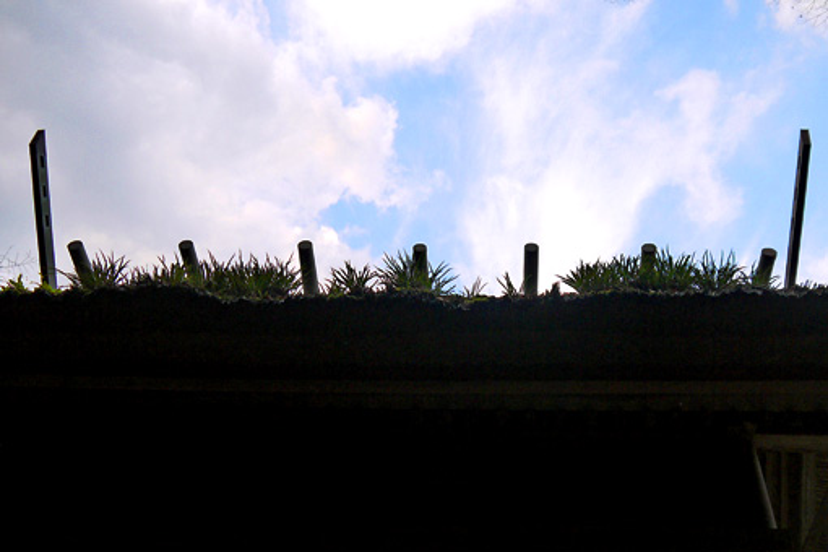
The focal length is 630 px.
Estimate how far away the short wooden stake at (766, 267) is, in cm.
314.5
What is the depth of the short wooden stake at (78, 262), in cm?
335.5
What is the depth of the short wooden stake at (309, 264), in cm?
307.9
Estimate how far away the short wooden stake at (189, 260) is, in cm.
321.1
